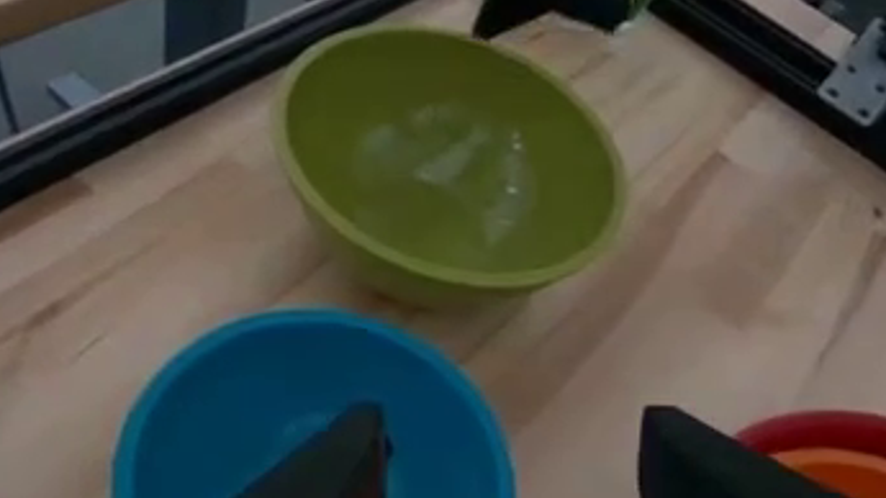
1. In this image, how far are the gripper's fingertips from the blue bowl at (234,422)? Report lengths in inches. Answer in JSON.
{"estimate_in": 10.8}
